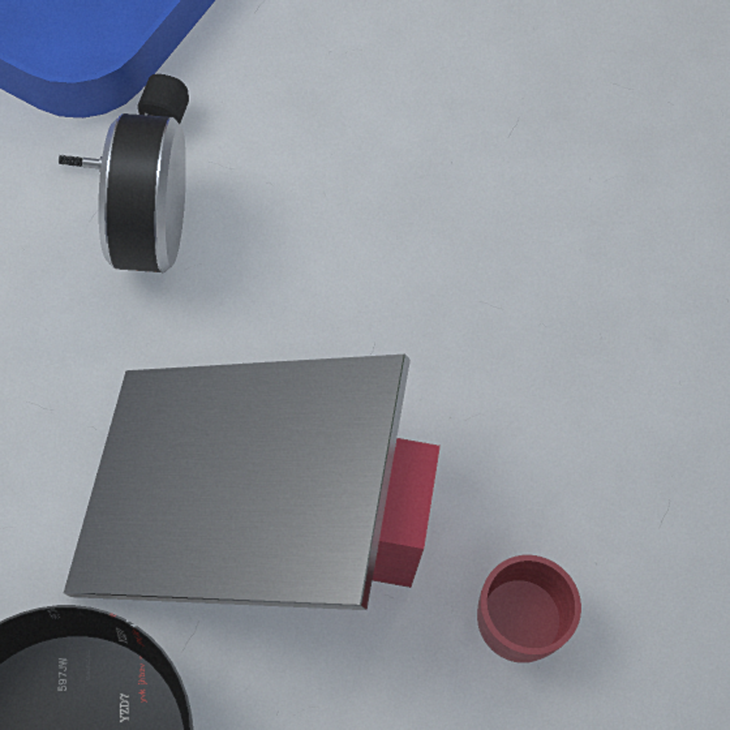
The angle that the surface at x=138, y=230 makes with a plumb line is 31 deg.
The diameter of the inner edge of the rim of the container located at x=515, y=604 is 4.4 centimetres.
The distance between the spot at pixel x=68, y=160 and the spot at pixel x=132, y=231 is 11.1 centimetres.
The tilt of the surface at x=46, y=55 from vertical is 90 deg.
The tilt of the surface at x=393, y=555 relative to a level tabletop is 90 deg.
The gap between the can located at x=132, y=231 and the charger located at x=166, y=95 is 1.6 centimetres.
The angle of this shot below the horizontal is 65 deg.
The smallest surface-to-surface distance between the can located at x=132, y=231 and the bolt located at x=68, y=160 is 1.9 centimetres.
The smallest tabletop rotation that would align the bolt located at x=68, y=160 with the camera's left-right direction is 6 deg.
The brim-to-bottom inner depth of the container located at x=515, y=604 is 2.9 centimetres.
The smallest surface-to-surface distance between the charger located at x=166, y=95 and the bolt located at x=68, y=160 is 1.9 centimetres.
